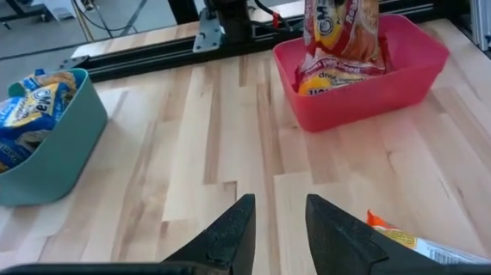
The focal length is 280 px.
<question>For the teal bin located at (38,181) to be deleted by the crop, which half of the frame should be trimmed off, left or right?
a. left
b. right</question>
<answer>a</answer>
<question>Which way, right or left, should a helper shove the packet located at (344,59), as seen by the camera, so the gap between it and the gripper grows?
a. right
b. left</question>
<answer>a</answer>
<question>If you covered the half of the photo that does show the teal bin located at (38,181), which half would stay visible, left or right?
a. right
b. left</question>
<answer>a</answer>
